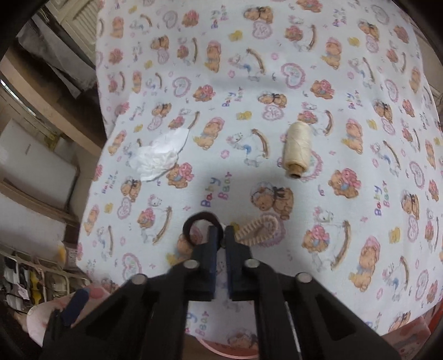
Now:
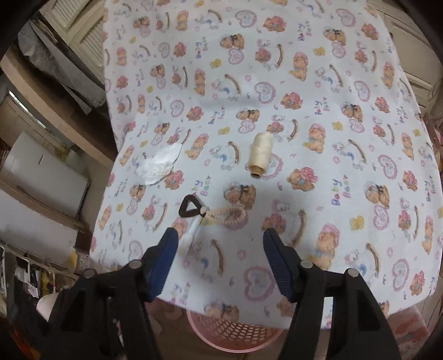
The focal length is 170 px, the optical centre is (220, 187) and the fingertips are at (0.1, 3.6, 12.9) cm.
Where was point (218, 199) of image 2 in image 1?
[244, 205]
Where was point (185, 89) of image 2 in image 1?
[193, 64]
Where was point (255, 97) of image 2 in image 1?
[282, 79]
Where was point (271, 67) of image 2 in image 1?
[302, 49]
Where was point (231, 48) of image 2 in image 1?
[257, 20]
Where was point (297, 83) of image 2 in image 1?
[329, 70]
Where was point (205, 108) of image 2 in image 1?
[218, 87]
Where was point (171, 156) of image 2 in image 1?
[175, 144]
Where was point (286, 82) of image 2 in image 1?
[318, 67]
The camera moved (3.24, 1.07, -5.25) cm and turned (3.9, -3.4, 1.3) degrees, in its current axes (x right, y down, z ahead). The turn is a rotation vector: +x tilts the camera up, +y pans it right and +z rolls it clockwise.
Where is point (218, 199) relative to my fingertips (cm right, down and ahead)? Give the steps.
In image 1: (244, 205)
Lens distortion: small
Without the rotation = (244, 205) rotated by (-3.9, 3.4, -1.3) degrees = (255, 216)
Disparity in x = 255 − 218 = 37 px
Pixels from centre = 255 − 220 = 35 px
Depth = (focal length × move right − pixels from centre × move ahead) ÷ disparity = (170 × 3.24 − 35 × (-5.25)) ÷ 37 = (550.8 − (-183.75)) ÷ 37 = 734.55 ÷ 37 = 19.9 cm
Right of the camera = (x − centre x) × depth ÷ focal length = (218 − 220) × 19.9 ÷ 170 = -0.2 cm
Down from the camera = (y − centre y) × depth ÷ focal length = (199 − 187) × 19.9 ÷ 170 = 1.4 cm
Offset = (right, down, depth) − fingertips = (-0.2, 1.4, 19.9) − (0.1, 3.6, 12.9) = (-0.3, -2.2, 7.0) cm
Is that point where the fingertips would close? no
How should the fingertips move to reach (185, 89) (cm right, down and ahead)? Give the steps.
In image 1: (193, 64)
Lens distortion: noticeable, but triangulation still works here
Without the rotation = (193, 64) rotated by (-3.9, 3.4, -1.3) degrees = (202, 82)
Disparity in x = 202 − 185 = 17 px
Pixels from centre = 202 − 220 = -18 px
Depth = (focal length × move right − pixels from centre × move ahead) ÷ disparity = (170 × 3.24 − (-18) × (-5.25)) ÷ 17 = (550.8 − 94.5) ÷ 17 = 456.3 ÷ 17 = 26.8 cm
Right of the camera ≈ -6.3 cm
Down from the camera ≈ -17.7 cm
Offset = (right, down, depth) − fingertips = (-6.3, -17.7, 26.8) − (0.1, 3.6, 12.9) = (-6.4, -21.3, 13.9) cm
Is that point where the fingertips would close? no
